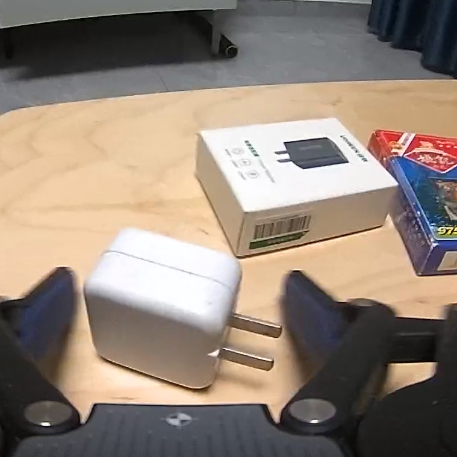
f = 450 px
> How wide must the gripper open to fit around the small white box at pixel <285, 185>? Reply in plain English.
To grasp the small white box at pixel <285, 185>, the gripper must open about 8.0 cm.
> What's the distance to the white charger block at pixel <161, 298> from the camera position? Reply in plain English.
Along the camera's viewing axis, the white charger block at pixel <161, 298> is 11.3 cm out.
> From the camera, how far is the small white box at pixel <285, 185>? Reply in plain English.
The small white box at pixel <285, 185> appears at a camera distance of 17.4 cm.
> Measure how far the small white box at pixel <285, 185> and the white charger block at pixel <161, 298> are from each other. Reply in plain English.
As the crow flies, the small white box at pixel <285, 185> to the white charger block at pixel <161, 298> is 8.2 cm.
